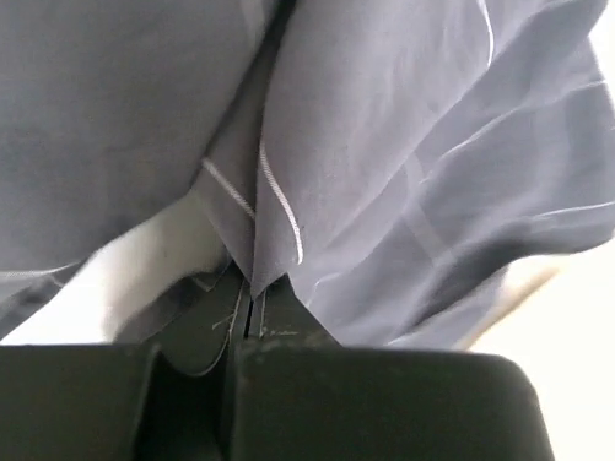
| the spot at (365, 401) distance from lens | 32 mm |
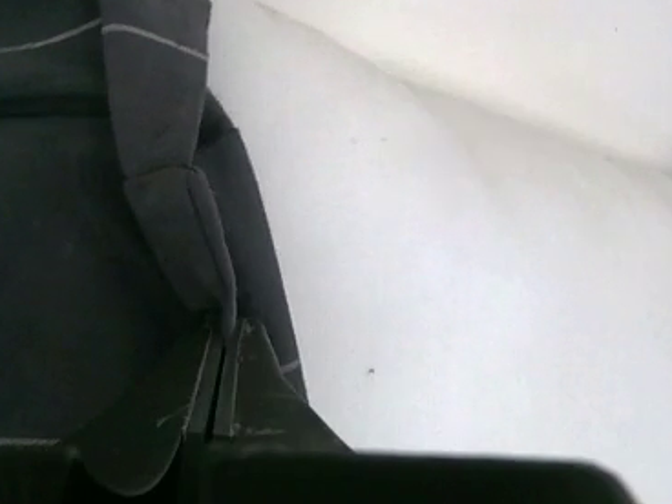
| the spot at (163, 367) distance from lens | 108 mm |
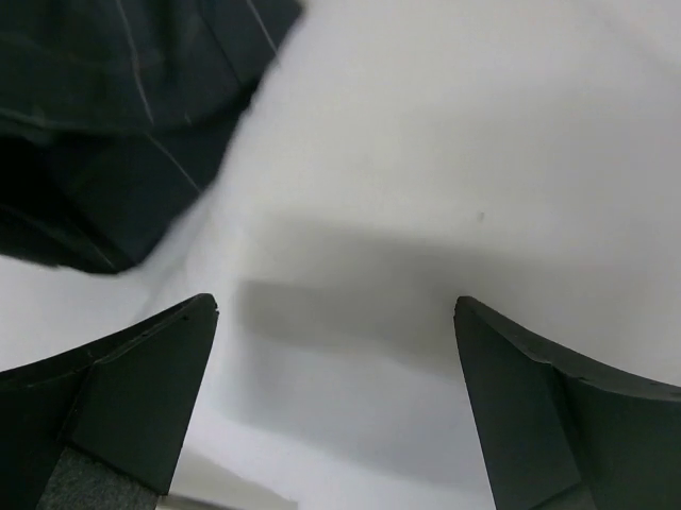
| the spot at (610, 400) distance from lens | 62 mm |
